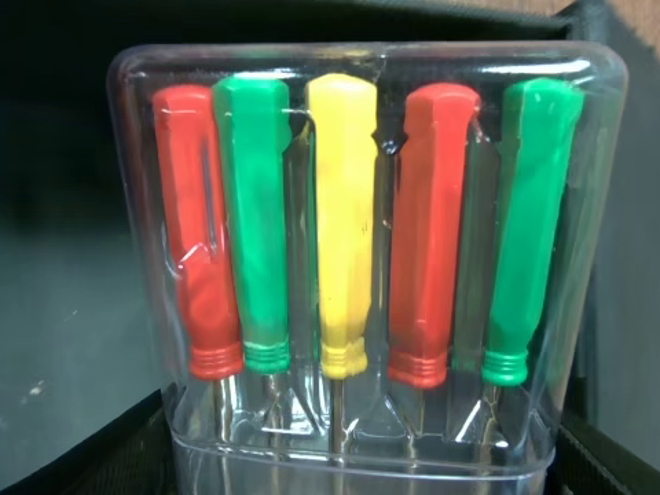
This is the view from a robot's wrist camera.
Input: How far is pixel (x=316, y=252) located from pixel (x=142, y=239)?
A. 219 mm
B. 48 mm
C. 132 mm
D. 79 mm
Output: D
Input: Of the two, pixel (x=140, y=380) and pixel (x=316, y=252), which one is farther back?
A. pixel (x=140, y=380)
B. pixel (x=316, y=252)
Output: A
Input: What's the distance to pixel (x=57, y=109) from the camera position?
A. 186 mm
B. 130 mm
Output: B
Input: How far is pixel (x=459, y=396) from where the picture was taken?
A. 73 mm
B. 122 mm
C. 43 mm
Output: A
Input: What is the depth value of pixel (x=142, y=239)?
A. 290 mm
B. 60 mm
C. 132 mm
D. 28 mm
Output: C
